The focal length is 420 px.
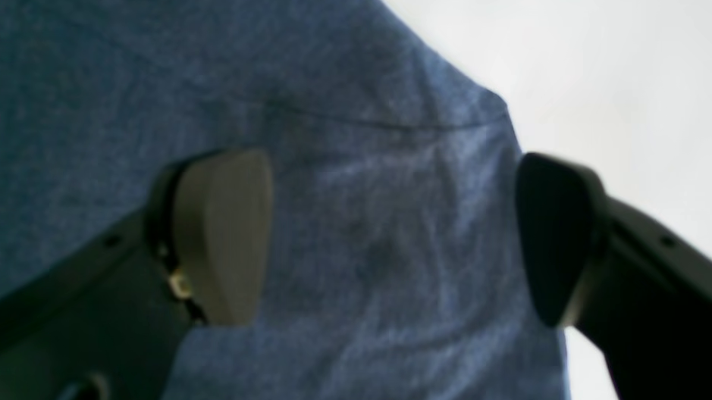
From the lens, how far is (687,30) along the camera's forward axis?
0.15 m

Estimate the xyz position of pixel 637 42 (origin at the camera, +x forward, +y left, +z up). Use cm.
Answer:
(14.5, -10.4, 5.8)

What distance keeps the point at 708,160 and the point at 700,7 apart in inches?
2.28

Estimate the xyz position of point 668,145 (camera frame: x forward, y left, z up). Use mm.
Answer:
(148, -119, 21)

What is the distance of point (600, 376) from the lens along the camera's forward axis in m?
0.15

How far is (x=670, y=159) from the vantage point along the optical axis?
14.8 centimetres

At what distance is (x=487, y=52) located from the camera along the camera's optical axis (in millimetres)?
142

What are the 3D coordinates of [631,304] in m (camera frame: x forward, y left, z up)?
(0.066, -0.046, -0.018)

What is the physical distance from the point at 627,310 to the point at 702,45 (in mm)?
141

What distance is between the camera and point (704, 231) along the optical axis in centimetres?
15.1

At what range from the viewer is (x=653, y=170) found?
14.8cm

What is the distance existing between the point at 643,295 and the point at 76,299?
8.5 centimetres

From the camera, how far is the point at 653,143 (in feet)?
0.48

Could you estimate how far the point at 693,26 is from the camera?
147 millimetres

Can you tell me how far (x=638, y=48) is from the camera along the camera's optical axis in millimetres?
145

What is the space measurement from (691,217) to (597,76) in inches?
2.63

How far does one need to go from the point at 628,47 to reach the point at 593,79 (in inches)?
0.73
